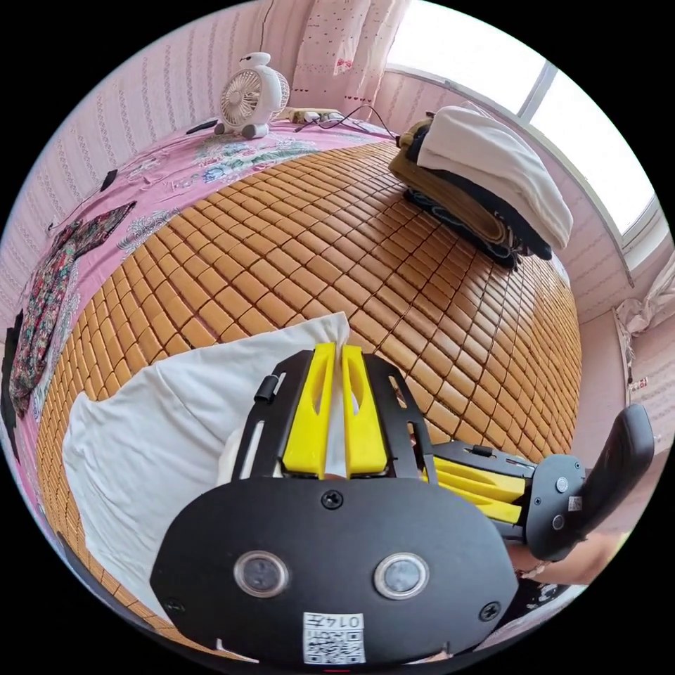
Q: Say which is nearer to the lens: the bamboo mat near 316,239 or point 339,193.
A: bamboo mat near 316,239
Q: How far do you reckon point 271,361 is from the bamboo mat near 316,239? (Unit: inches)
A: 5.6
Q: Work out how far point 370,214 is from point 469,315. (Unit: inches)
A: 7.1
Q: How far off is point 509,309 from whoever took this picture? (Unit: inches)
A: 8.7
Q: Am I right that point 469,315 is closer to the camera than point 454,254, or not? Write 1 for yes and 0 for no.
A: 1
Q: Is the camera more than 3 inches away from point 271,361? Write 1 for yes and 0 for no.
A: 1
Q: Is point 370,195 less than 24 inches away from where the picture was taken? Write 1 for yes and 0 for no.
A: 1
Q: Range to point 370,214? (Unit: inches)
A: 9.1
